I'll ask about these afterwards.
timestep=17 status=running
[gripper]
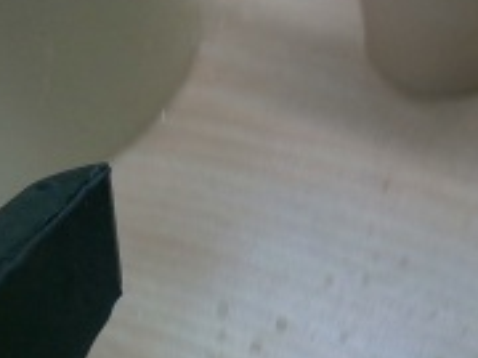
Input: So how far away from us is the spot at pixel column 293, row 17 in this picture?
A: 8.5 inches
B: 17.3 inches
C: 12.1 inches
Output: A
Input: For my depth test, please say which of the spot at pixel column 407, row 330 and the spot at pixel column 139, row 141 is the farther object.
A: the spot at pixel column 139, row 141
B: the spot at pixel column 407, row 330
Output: A
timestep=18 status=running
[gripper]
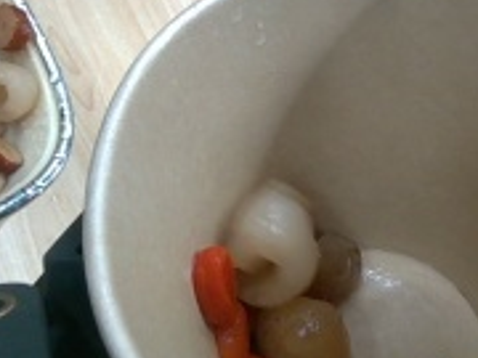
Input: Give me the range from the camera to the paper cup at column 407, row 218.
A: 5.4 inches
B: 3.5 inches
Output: A
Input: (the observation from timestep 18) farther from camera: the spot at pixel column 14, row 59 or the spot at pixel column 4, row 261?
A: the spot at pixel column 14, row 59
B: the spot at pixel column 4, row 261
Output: B
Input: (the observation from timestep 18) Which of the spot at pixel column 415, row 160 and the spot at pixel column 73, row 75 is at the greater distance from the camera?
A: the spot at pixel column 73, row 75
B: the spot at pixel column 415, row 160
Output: A
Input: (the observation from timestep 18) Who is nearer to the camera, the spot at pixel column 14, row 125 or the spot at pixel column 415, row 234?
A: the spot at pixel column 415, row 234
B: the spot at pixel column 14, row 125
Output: A
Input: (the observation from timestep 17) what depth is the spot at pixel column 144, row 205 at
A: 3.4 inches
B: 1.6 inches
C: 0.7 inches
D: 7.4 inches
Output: D
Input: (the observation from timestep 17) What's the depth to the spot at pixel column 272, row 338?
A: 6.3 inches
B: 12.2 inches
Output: A
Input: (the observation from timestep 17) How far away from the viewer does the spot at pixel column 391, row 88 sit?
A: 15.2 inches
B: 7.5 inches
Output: B
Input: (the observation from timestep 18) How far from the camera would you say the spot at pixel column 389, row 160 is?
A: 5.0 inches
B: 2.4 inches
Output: A
